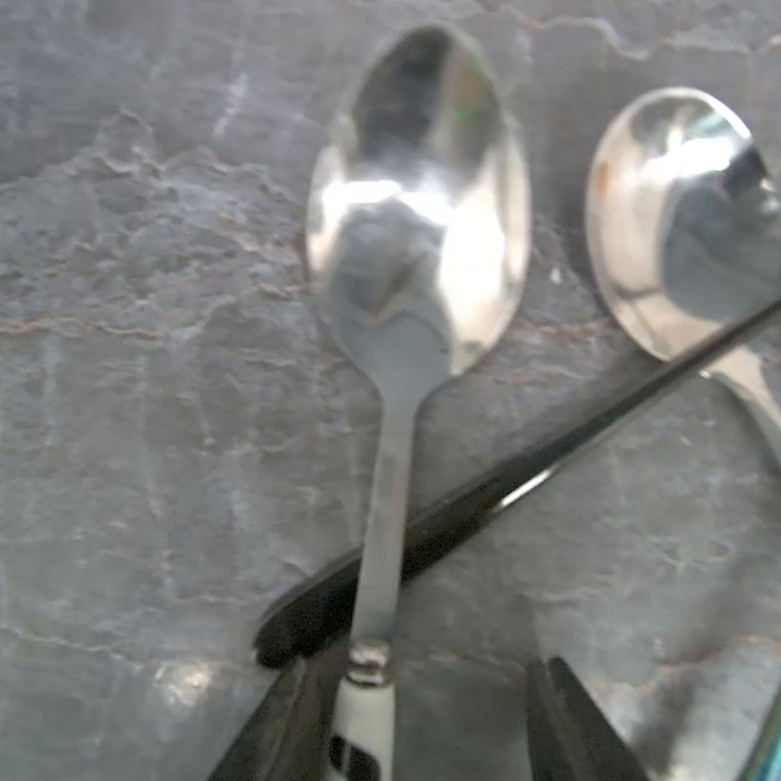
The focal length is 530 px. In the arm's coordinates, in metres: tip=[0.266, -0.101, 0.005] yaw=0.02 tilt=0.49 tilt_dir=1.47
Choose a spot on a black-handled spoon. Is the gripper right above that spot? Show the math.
Black-handled spoon: at (573, 434)
Going straight down, the gripper lands at: (423, 671)
Gap right in the image ~ 0.029 m
Gap up in the image ~ 0.041 m
Image right, in the arm's axes = (cos(yaw), sin(yaw)) = (cos(0.02), sin(0.02)) = (1.000, 0.020)
Image up, in the arm's axes = (-sin(yaw), cos(yaw)) = (-0.020, 1.000)
Move = gap right * image right + gap up * image up = 0.029 * (1.000, 0.020) + 0.041 * (-0.020, 1.000) = (0.028, 0.042) m
New position = tip + move = (0.266, -0.101) + (0.028, 0.042) = (0.294, -0.059) m
Length of the move = sqrt(0.028**2 + 0.042**2) = 0.050 m
Lined up (within 0.02 m)? 0.050 >= 0.02, so no
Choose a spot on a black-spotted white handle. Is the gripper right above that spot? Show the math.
Black-spotted white handle: at (362, 764)
Going straight down, the gripper lands at: (423, 671)
Gap right in the image ~ -0.010 m
Gap up in the image ~ -0.007 m
Image right, in the arm's axes = (cos(yaw), sin(yaw)) = (cos(0.02), sin(0.02)) = (1.000, 0.020)
Image up, in the arm's axes = (-sin(yaw), cos(yaw)) = (-0.020, 1.000)
Move = gap right * image right + gap up * image up = -0.010 * (1.000, 0.020) + (-0.007) * (-0.020, 1.000) = (-0.010, -0.007) m
New position = tip + move = (0.266, -0.101) + (-0.010, -0.007) = (0.256, -0.108) m
Length of the move = sqrt((-0.010)**2 + (-0.007)**2) = 0.012 m
Lined up (within 0.02 m)? 0.012 < 0.02, so yes
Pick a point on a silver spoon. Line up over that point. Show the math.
Silver spoon: at (680, 220)
Going straight down, the gripper lands at: (423, 671)
Gap right in the image ~ 0.047 m
Gap up in the image ~ 0.078 m
Image right, in the arm's axes = (cos(yaw), sin(yaw)) = (cos(0.02), sin(0.02)) = (1.000, 0.020)
Image up, in the arm's axes = (-sin(yaw), cos(yaw)) = (-0.020, 1.000)
Move = gap right * image right + gap up * image up = 0.047 * (1.000, 0.020) + 0.078 * (-0.020, 1.000) = (0.045, 0.079) m
New position = tip + move = (0.266, -0.101) + (0.045, 0.079) = (0.311, -0.022) m
Length of the move = sqrt(0.045**2 + 0.079**2) = 0.091 m
Lined up to begin with (within 0.02 m)? 0.091 >= 0.02, so no
